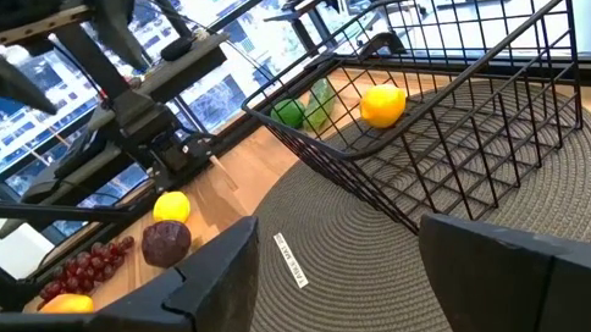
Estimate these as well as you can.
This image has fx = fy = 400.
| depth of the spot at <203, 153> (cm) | 76 |
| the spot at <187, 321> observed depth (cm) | 6 |
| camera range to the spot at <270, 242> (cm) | 44 |
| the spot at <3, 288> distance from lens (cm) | 68 |
